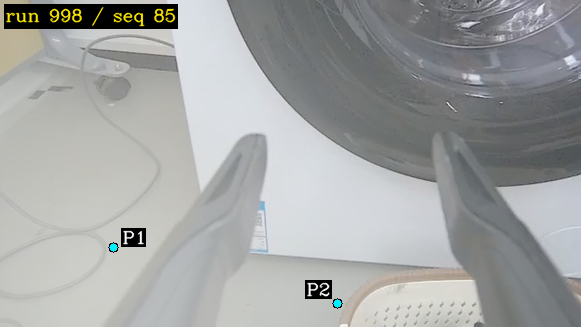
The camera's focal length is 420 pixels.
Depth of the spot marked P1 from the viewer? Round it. about 70 centimetres
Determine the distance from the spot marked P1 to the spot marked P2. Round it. about 35 centimetres
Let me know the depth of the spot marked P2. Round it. about 60 centimetres
